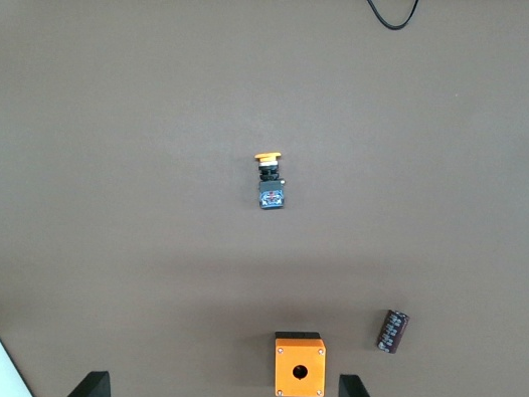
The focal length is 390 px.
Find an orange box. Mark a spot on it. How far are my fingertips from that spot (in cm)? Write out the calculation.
Where the fingertips would meet: at (228, 384), depth ≈ 16.4 cm
Orange box: at (302, 352), depth ≈ 56.3 cm
Ahead = object depth - fingertip depth = 56.3 - 16.4 = 39.9 cm
Right of the fingertips ≈ 8.0 cm
Down from the fingertips ≈ 9.9 cm
Distance = sqrt(ahead^2 + right^2 + down^2) = sqrt(39.9^2 + 8.0^2 + 9.9^2) = 41.9 cm
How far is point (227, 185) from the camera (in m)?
0.597
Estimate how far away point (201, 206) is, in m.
0.602
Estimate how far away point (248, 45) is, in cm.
57.0
